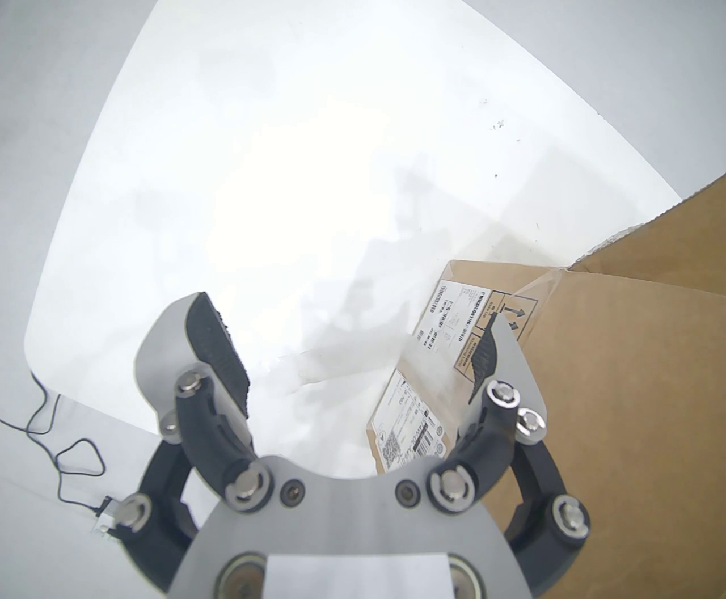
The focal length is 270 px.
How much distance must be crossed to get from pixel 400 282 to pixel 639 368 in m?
0.226

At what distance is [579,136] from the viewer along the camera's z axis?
1.009ft

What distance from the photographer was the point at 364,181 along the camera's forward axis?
28.8cm

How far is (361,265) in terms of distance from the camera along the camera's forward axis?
0.999 ft

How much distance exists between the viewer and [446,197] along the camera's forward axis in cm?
30.3

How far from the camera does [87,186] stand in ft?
0.827

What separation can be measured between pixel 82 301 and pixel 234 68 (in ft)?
0.937

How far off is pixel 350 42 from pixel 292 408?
403 mm

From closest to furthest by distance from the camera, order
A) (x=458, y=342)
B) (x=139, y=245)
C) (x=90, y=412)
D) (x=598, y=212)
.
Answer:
(x=458, y=342)
(x=139, y=245)
(x=598, y=212)
(x=90, y=412)

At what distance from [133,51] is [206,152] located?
0.119m

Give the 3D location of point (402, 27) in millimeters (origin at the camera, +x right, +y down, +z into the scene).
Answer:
(52, -283, 262)

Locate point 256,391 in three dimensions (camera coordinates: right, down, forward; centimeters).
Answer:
(-11.3, 10.5, 31.6)

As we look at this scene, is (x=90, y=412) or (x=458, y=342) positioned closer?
(x=458, y=342)

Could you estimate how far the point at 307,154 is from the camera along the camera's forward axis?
27.5cm

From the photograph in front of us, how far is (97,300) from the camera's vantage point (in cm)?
27.4

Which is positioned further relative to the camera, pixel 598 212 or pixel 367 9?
pixel 598 212

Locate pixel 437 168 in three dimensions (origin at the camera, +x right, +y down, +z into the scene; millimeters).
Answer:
(93, -146, 295)

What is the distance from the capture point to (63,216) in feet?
0.834

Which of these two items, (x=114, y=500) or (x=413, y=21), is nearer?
(x=413, y=21)

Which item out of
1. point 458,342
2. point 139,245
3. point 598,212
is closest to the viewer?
point 458,342

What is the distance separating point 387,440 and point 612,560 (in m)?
0.213

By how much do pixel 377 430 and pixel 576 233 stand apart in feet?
1.143

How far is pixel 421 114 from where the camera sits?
0.925 feet
